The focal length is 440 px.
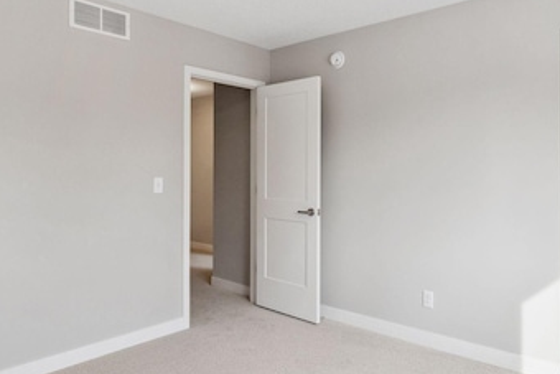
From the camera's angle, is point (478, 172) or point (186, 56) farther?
point (186, 56)

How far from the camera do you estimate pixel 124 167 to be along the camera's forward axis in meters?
3.38

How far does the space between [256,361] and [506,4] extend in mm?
2920

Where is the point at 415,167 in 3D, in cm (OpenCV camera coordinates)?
(105, -15, 326)

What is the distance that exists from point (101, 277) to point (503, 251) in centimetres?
277

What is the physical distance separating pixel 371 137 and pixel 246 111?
162 centimetres

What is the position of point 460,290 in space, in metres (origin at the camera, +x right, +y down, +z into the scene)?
(1.29, 0.73, 3.02)

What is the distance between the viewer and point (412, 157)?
10.7 ft

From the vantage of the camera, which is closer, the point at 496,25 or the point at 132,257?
the point at 496,25

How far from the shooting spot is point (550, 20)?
8.38 feet

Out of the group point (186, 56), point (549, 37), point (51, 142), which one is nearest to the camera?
point (549, 37)

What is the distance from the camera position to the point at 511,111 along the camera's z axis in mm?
2738

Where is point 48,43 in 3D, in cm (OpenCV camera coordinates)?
(-146, -93, 300)

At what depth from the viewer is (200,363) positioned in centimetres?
307

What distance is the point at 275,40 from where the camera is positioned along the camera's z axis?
4.06 metres

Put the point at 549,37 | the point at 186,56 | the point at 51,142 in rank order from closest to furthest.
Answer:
the point at 549,37 → the point at 51,142 → the point at 186,56

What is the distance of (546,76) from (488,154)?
596mm

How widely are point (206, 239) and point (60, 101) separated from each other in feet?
15.7

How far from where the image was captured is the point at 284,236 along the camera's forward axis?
13.3ft

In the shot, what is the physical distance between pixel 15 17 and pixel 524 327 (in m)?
3.71

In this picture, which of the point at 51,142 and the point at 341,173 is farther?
the point at 341,173

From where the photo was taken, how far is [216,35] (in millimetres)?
3916

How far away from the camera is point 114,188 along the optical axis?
3329mm
